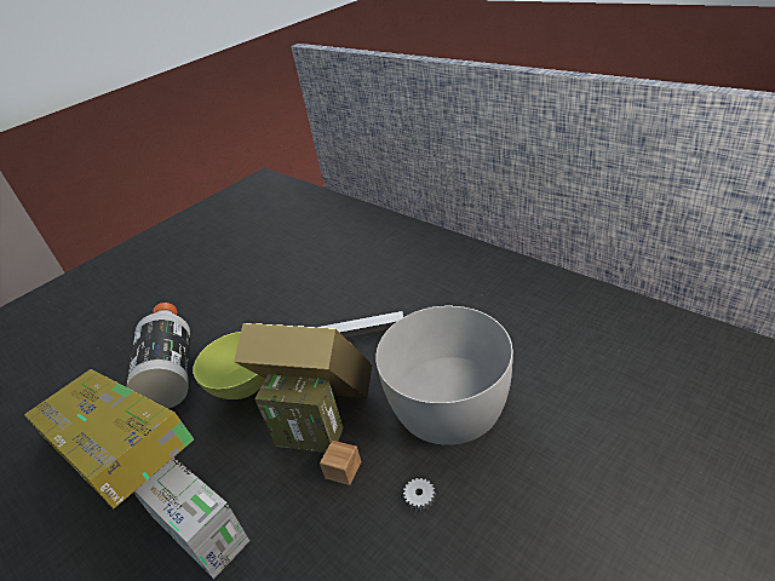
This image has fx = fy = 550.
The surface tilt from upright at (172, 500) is 90°.
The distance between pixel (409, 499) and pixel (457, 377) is 15.3 centimetres.
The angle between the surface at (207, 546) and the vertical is 0°.
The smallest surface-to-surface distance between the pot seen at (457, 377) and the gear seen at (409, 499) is 4.1 centimetres.
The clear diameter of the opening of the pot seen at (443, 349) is 13.2 centimetres.
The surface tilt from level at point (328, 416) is 90°.
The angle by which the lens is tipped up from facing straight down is 52°.
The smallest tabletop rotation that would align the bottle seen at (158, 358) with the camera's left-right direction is 75°.
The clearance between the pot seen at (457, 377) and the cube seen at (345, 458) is 5.1 centimetres.
